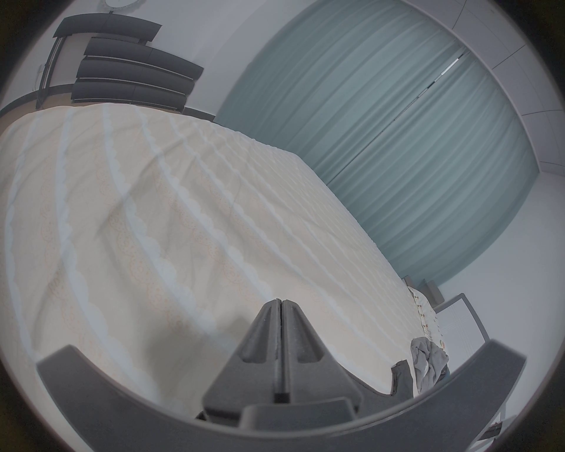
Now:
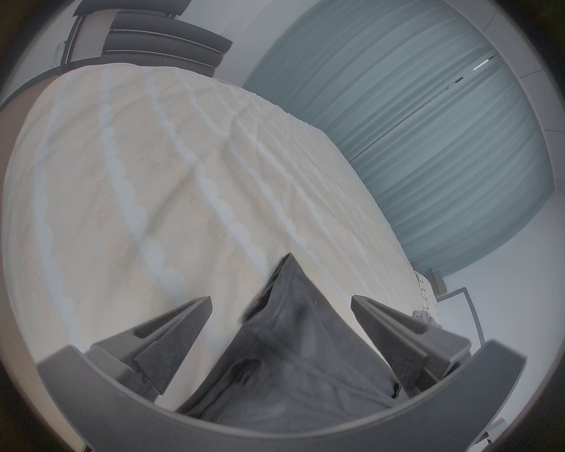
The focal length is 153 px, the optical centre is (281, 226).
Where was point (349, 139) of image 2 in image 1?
[325, 160]
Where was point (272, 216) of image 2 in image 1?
[173, 313]
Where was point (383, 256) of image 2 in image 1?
[370, 295]
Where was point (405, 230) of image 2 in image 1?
[393, 246]
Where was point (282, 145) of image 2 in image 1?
[224, 182]
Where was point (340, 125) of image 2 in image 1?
[314, 146]
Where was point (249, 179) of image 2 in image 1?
[142, 257]
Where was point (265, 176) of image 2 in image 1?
[172, 244]
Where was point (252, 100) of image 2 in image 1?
[201, 128]
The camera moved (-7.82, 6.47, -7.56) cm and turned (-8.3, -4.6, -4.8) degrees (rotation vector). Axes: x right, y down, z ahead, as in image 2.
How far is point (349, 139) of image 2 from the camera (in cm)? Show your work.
Match in image 1: (325, 160)
Lens distortion: too large to triangulate
Estimated depth ≈ 120.6 cm
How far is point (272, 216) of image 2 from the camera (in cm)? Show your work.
Match in image 1: (173, 313)
Lens distortion: too large to triangulate
Estimated depth ≈ 19.6 cm
